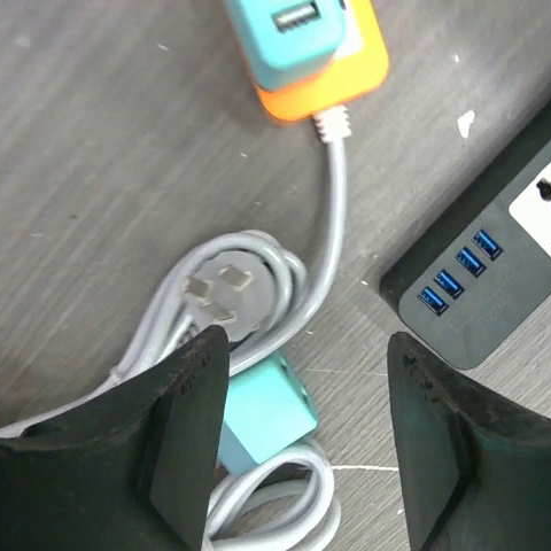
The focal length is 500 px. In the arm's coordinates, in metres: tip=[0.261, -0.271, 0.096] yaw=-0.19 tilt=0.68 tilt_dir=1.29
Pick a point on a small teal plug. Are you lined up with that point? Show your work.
Small teal plug: pixel (269, 413)
Spot straight below the gripper: (297, 293)
Gap right in the image ≈ -0.012 m
Gap up in the image ≈ -0.052 m
Image right, in the arm's axes = (cos(yaw), sin(yaw)) = (cos(-0.19), sin(-0.19)) = (0.982, -0.189)
Image up, in the arm's axes = (-sin(yaw), cos(yaw)) = (0.189, 0.982)
Move = gap right × image right + gap up × image up = -0.012 × (0.982, -0.189) + (-0.052) × (0.189, 0.982) = (-0.022, -0.049) m
Target = tip + move = (0.261, -0.271) + (-0.022, -0.049) = (0.239, -0.320) m
Distance to move = √((-0.022)² + (-0.049)²) = 0.054 m
Lined up (within 0.02 m)? 0.054 ≥ 0.02, so no
